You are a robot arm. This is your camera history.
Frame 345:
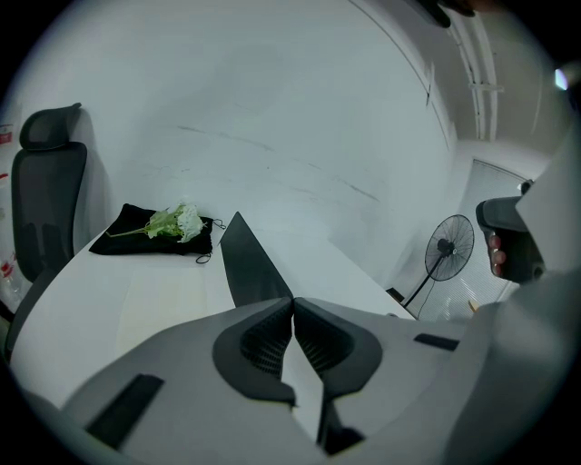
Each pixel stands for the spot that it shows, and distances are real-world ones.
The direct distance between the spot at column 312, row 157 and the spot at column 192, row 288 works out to 56.6 cm.
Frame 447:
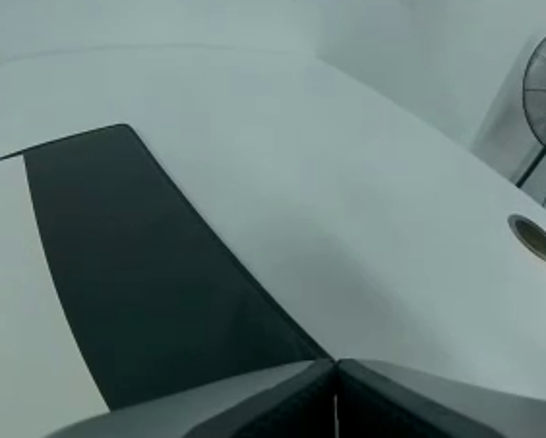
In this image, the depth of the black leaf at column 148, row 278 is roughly 13.0 cm.
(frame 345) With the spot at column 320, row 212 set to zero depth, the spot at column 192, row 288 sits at -41.8 cm.
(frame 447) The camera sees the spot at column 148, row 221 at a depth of 15.3 cm.
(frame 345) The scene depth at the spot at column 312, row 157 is 50.1 cm.
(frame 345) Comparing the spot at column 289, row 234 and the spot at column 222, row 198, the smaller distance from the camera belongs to the spot at column 222, row 198.
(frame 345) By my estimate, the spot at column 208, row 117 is 30.9 cm from the camera.
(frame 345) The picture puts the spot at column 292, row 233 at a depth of 62.9 cm.
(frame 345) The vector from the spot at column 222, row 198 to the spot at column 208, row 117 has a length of 27.2 cm.
